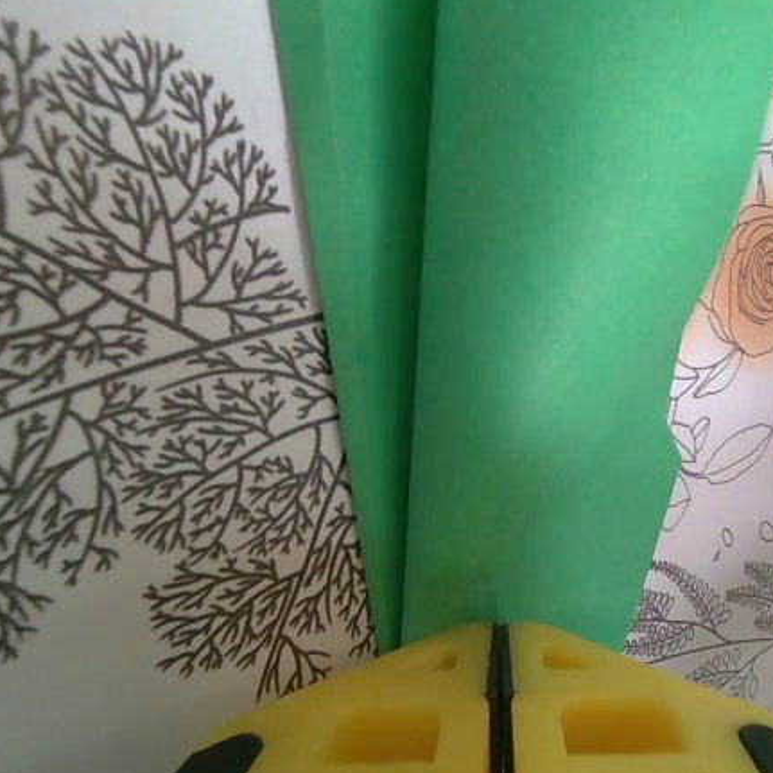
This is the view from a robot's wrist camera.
In gripper terms, how much left/right and up/down until the tool tip points at the orange flower seen at (757, 284) in cm? Answer: 4.5 cm to the right, 3.7 cm up
From the camera's perspective on the wrist, up or down to point at the green paper seen at (601, 92)? Answer: up
The gripper needs to line up with the green paper seen at (601, 92); what side-to-side move does that take in cm? Answer: 1.1 cm to the right
